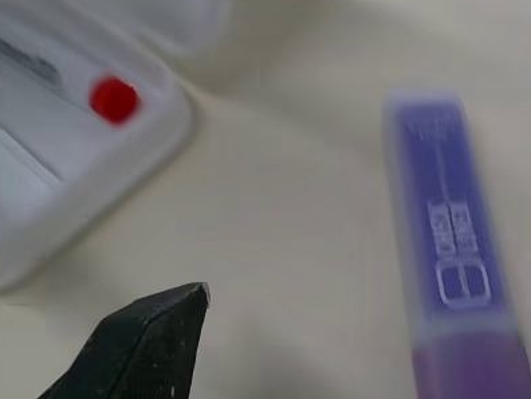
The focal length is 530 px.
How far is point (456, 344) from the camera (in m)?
0.13
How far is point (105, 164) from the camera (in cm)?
15.4
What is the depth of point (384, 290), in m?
0.14
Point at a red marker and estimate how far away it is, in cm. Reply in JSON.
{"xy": [73, 77], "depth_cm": 17.0}
